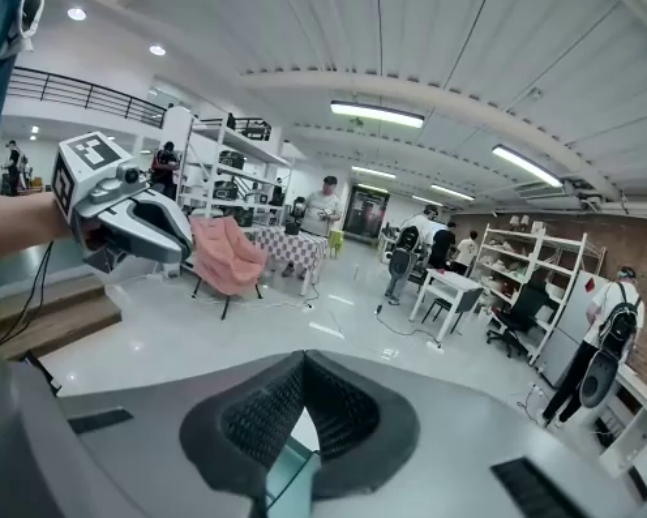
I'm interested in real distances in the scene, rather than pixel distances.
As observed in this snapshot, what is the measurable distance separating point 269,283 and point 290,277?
0.565 m

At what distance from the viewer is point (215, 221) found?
2.313 meters

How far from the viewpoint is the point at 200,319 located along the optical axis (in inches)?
75.07

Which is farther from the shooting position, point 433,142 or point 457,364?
point 433,142

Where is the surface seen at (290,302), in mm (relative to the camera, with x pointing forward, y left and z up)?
(2848, 486, -642)

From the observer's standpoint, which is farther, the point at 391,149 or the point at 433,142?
the point at 391,149

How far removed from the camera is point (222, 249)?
2.263 metres

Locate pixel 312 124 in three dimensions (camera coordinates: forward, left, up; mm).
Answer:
(4289, 216, 3344)

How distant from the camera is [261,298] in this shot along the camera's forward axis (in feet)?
8.883

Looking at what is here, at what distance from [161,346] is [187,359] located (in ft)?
0.990

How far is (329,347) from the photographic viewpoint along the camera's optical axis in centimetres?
209.0

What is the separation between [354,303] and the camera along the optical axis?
3.325 m

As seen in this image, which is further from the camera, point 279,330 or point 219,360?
point 279,330

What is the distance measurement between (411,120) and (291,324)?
3258mm

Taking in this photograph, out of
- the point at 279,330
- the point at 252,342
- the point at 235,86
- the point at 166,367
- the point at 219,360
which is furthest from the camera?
the point at 235,86

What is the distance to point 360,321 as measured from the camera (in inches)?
110.15

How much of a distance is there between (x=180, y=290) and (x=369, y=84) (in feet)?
12.856

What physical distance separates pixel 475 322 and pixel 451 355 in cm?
196.0

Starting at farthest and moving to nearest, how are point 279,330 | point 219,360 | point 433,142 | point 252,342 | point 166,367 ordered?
point 433,142
point 279,330
point 252,342
point 219,360
point 166,367

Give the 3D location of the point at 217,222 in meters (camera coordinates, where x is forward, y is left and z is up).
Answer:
(2.320, 1.387, 0.476)

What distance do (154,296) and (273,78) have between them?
12.230 ft

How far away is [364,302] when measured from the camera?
11.360ft

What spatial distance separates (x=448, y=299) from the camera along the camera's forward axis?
264.0 cm
